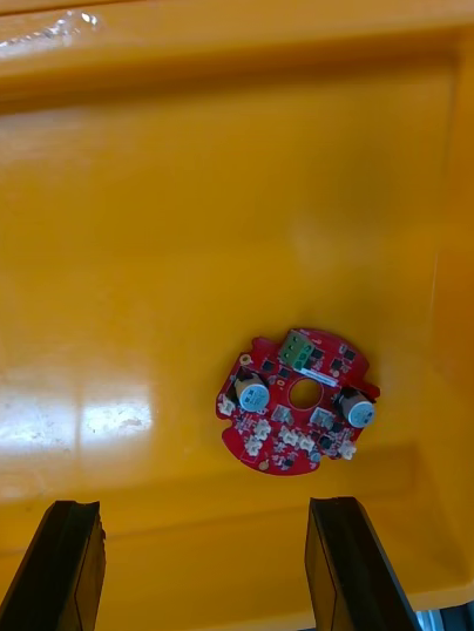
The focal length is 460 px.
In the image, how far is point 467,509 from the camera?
0.265 meters

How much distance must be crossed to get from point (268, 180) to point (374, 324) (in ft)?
0.333

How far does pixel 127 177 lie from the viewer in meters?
0.204

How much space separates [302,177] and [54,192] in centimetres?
11.4

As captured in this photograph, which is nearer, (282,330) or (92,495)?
(282,330)

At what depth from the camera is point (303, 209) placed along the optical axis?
8.79 inches

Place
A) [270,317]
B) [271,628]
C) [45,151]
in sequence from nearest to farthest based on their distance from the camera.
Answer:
1. [45,151]
2. [270,317]
3. [271,628]

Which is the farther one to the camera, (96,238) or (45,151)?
(96,238)

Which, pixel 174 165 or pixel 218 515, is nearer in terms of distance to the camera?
pixel 174 165

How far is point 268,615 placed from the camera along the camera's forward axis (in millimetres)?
268

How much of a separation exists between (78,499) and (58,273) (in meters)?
0.151

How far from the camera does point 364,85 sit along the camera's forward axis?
0.202 m

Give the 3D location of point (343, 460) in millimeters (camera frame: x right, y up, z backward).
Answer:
(67, -92, -300)

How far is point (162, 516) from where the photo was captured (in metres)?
0.302

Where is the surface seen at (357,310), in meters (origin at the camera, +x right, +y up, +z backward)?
(0.065, 0.003, -0.253)

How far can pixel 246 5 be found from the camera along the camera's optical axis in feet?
0.426

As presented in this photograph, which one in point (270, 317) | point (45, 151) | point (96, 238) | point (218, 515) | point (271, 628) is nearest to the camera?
point (45, 151)

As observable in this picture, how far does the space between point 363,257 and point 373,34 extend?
0.384ft

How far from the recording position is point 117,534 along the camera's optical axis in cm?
30.3

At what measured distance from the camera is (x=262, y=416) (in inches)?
10.26

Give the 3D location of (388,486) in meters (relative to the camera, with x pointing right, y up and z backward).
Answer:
(0.101, -0.113, -0.315)

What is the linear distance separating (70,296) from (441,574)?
26.2cm

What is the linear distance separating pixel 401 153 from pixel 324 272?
6.7 centimetres
